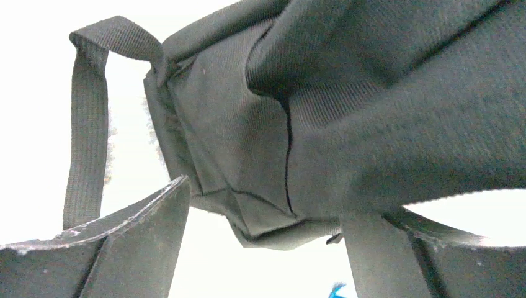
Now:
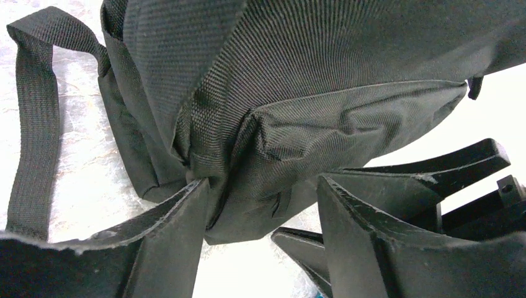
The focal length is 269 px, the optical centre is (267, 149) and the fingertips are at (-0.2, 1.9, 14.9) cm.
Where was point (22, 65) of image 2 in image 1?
[78, 71]
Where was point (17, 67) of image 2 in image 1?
[73, 73]
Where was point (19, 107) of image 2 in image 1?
[72, 110]
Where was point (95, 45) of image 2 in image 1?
[159, 55]
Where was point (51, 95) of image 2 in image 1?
[101, 99]
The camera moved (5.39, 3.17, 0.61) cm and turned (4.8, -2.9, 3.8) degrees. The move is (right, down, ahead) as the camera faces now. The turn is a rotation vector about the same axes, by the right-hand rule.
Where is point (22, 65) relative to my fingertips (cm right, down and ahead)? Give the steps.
Match in image 1: (78, 71)
Lens distortion: small
Without the rotation = (78, 71) rotated by (-4.8, 2.9, -3.8) degrees = (97, 109)
Shift in x = 97 - 22 = 75 px
Pixels from centre = 97 - 267 = -170 px
Depth = (focal length * move right - pixels from centre * move ahead) / shift = (269 * 5.39 - (-170) * 0.61) / 75 = (1449.91 - (-103.7)) / 75 = 1553.61 / 75 = 20.7 cm
Right of the camera: about -19.1 cm
Down from the camera: about -6.6 cm
Offset = (right, down, depth) - fingertips = (-19.1, -6.6, 20.7) - (-0.2, 1.9, 14.9) = (-18.9, -8.5, 5.8) cm
Between the fingers? no
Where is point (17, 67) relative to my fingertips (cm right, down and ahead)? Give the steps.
Match in image 1: (73, 73)
Lens distortion: small
Without the rotation = (73, 73) rotated by (-4.8, 2.9, -3.8) degrees = (93, 111)
Shift in x = 93 - 17 = 76 px
Pixels from centre = 93 - 267 = -174 px
Depth = (focal length * move right - pixels from centre * move ahead) / shift = (269 * 5.39 - (-174) * 0.61) / 76 = (1449.91 - (-106.14)) / 76 = 1556.05 / 76 = 20.5 cm
Right of the camera: about -19.3 cm
Down from the camera: about -6.4 cm
Offset = (right, down, depth) - fingertips = (-19.3, -6.4, 20.5) - (-0.2, 1.9, 14.9) = (-19.1, -8.3, 5.6) cm
Between the fingers? no
